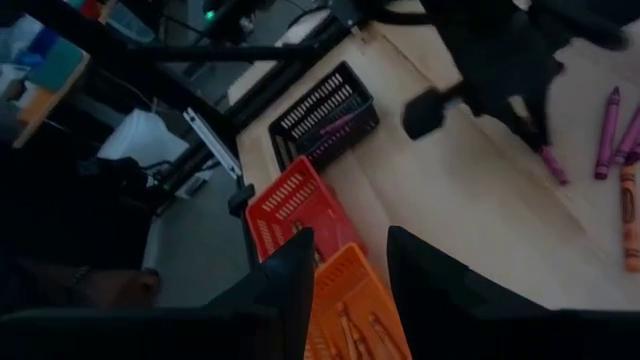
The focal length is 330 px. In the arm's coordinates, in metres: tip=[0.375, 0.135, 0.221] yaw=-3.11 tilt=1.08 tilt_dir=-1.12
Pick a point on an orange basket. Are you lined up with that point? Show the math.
Orange basket: pixel (356, 310)
Going straight down, the gripper lands at: (506, 329)
Error right in the picture: about -0.136 m
Error up in the picture: about 0.030 m
Picture right, in the arm's axes = (cos(yaw), sin(yaw)) = (cos(-3.11), sin(-3.11)) = (-1.000, -0.032)
Picture up, in the arm's axes = (-sin(yaw), cos(yaw)) = (0.032, -1.000)
Move = error right * picture right + error up * picture up = -0.136 * (-1.000, -0.032) + 0.030 * (0.032, -1.000) = (0.137, -0.026) m
Target = tip + move = (0.375, 0.135) + (0.137, -0.026) = (0.512, 0.109) m
Length of the move = sqrt(0.137^2 + (-0.026)^2) = 0.139 m
Lined up (within 0.02 m)? 0.139 >= 0.02, so no
